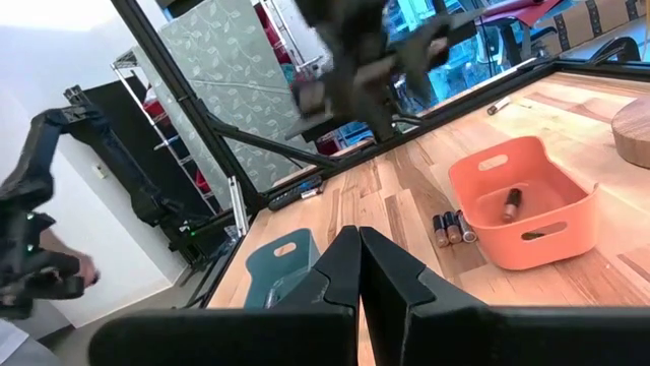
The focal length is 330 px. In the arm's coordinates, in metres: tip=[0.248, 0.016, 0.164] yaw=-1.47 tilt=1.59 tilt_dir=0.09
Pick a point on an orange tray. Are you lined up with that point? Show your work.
Orange tray: pixel (520, 201)
Where the gripper would land if lowered straight down: below the image
Offset right in the image ≈ 0.143 m
Offset up in the image ≈ 0.242 m
Image right, in the arm's axes = (cos(yaw), sin(yaw)) = (cos(-1.47), sin(-1.47)) = (0.101, -0.995)
Image up, in the arm's axes = (-sin(yaw), cos(yaw)) = (0.995, 0.101)
Move = offset right · image right + offset up · image up = 0.143 · (0.101, -0.995) + 0.242 · (0.995, 0.101) = (0.255, -0.118) m
Goal = tip + move = (0.248, 0.016) + (0.255, -0.118) = (0.503, -0.102) m
Length of the move = √(0.255² + (-0.118)²) = 0.281 m
Lined up (within 0.02 m)? 0.281 ≥ 0.02, so no
